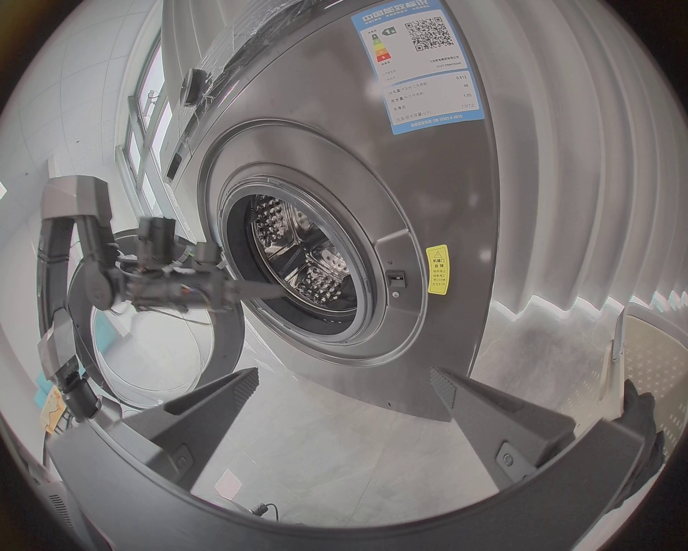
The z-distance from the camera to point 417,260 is 6.7 in.
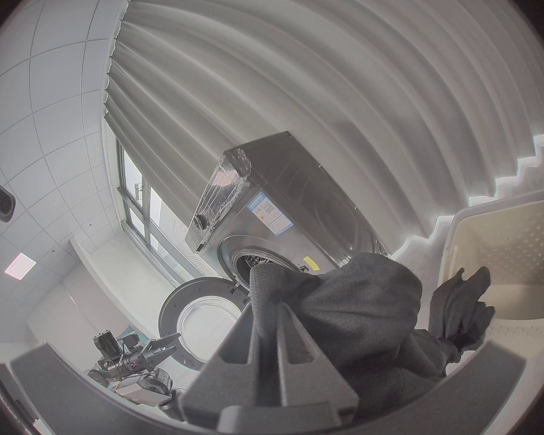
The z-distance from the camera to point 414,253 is 24.6 in.
